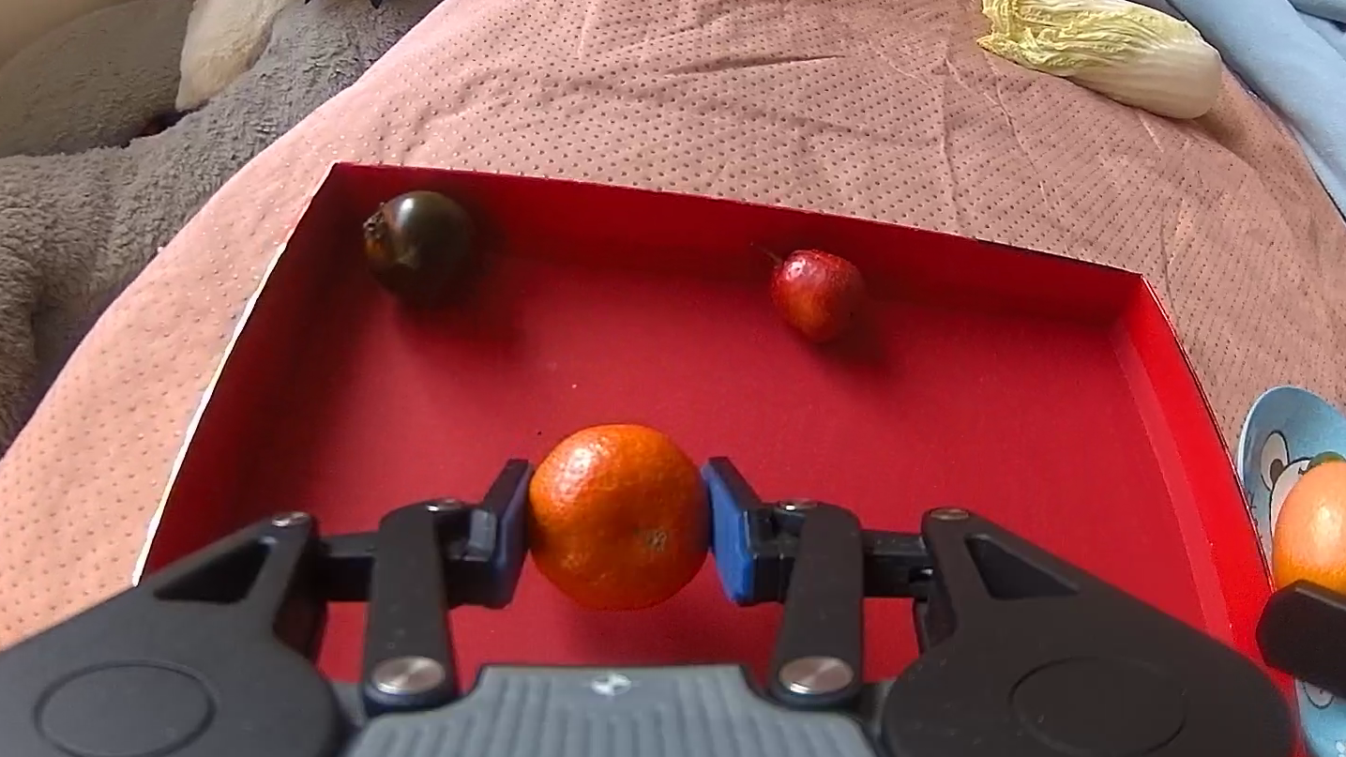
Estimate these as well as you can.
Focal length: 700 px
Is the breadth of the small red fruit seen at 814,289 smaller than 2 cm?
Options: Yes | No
No

